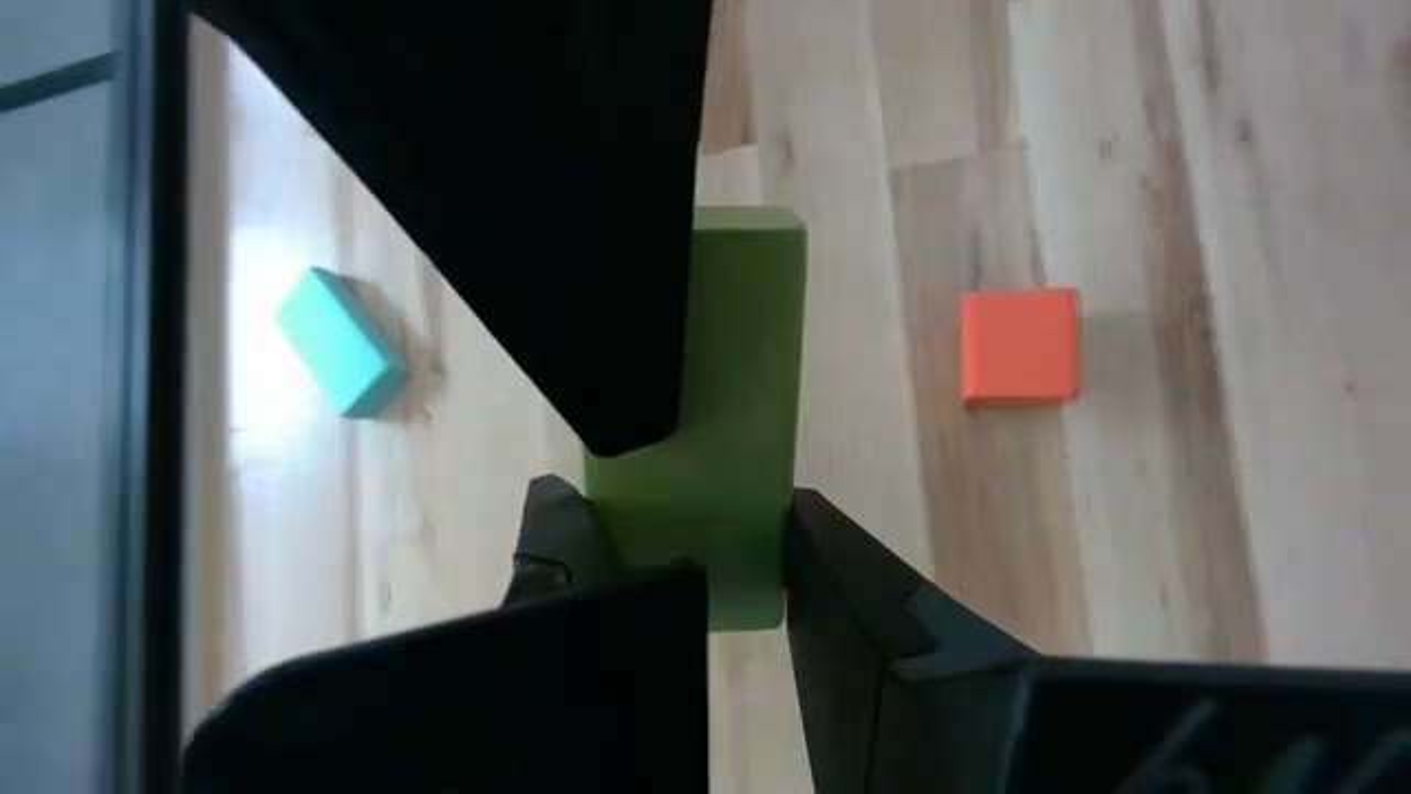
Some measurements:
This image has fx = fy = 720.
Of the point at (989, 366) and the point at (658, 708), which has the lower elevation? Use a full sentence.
The one that's lower is the point at (989, 366).

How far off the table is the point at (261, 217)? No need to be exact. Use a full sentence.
Relative to the table, the height of the point at (261, 217) is 0 centimetres.

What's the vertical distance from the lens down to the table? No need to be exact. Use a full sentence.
The camera is 23 centimetres above the table.

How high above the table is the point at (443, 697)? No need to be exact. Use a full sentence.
Relative to the table, the height of the point at (443, 697) is 20 centimetres.

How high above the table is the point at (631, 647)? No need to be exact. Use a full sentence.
The point at (631, 647) is 18 centimetres above the table.

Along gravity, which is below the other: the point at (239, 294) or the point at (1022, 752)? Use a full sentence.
Of the point at (239, 294) and the point at (1022, 752), the point at (239, 294) is lower.

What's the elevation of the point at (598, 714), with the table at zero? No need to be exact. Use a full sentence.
The point at (598, 714) is 19 centimetres above the table.

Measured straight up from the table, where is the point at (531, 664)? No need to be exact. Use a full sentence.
The point at (531, 664) is 19 centimetres above the table.

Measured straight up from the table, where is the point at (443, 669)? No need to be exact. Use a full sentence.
Relative to the table, the height of the point at (443, 669) is 20 centimetres.

